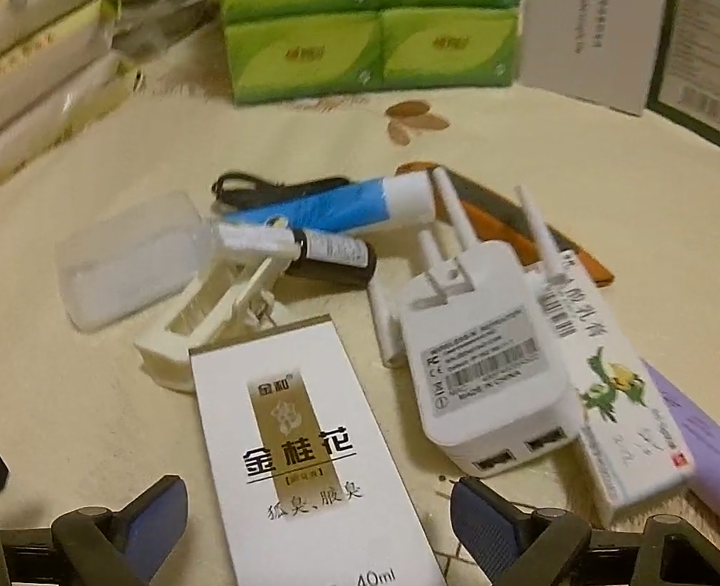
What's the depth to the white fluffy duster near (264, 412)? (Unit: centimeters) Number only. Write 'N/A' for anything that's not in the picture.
N/A
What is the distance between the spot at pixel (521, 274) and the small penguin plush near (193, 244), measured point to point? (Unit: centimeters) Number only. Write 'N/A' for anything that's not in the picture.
N/A
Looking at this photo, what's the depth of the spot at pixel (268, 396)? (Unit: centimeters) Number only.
18.2
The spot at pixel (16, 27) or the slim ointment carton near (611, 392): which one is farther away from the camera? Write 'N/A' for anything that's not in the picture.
spot at pixel (16, 27)
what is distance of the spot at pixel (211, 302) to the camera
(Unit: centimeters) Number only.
24.1
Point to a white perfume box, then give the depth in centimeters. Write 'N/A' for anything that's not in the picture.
(312, 471), 16.0 cm
